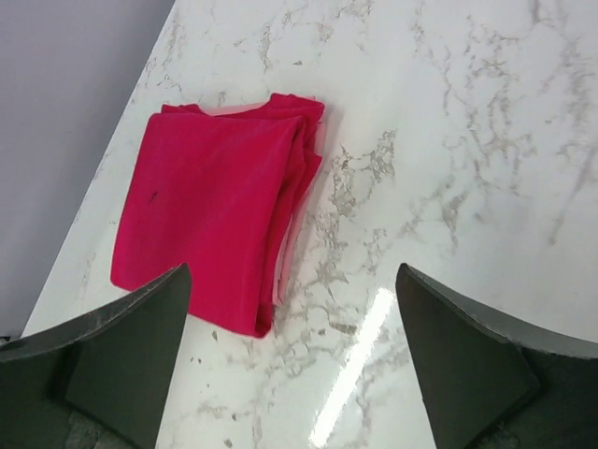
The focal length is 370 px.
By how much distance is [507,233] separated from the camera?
0.914 ft

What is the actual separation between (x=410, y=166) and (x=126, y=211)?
1.099ft

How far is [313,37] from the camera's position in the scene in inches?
16.32

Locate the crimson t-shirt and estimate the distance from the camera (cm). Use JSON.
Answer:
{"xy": [211, 214], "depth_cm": 36.4}

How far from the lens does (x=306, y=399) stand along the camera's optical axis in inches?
12.90

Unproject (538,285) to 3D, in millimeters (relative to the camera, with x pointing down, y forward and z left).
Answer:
(44, 262, -175)

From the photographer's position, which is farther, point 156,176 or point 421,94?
point 156,176

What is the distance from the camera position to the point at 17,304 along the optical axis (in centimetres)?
61.3

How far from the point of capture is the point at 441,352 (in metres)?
0.107

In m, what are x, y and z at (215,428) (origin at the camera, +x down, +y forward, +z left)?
(0.206, 0.367, 0.083)

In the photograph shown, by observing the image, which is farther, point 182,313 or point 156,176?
point 156,176

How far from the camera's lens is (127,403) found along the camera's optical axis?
9.5 cm

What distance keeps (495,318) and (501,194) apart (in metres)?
0.228

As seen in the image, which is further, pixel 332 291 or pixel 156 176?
pixel 156 176

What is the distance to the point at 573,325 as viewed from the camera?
0.247m

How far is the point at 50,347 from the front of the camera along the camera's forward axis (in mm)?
73

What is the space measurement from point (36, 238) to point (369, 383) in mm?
578

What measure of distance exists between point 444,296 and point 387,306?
209mm
